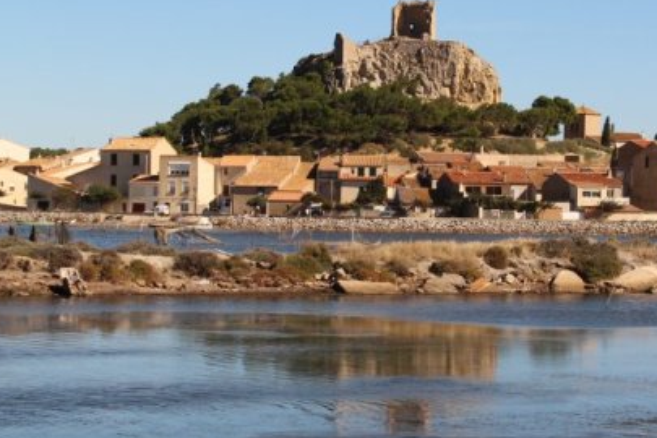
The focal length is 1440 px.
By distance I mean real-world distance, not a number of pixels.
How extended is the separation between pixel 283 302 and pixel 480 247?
1090cm

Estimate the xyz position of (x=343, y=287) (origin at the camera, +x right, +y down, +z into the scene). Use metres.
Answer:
(0.35, 1.64, 34.24)

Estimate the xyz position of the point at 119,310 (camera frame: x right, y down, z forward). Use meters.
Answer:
(-4.24, 1.86, 29.30)

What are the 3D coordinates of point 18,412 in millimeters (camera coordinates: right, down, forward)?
(-3476, 2176, 16279)

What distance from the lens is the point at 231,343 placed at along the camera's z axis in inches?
931

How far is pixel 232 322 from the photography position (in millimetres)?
27378

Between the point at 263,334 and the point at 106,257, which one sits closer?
the point at 263,334

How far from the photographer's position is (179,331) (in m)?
25.4

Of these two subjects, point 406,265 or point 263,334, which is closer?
point 263,334

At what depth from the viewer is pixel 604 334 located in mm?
26526

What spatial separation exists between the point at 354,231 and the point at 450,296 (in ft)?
136

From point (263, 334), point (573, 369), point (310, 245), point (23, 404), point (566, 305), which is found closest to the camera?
point (23, 404)

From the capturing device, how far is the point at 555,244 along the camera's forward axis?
40.8 m

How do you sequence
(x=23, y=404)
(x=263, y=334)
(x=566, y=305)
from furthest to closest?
1. (x=566, y=305)
2. (x=263, y=334)
3. (x=23, y=404)

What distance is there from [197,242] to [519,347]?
130 ft

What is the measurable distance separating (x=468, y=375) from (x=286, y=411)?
4.23 meters

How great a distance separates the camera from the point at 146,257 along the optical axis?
118ft

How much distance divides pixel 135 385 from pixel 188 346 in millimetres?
4533

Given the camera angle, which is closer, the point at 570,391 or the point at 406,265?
the point at 570,391

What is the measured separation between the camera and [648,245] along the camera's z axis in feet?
145

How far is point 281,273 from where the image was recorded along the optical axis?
35554mm

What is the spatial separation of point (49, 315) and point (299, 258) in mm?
10058

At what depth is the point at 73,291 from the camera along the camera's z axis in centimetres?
3177
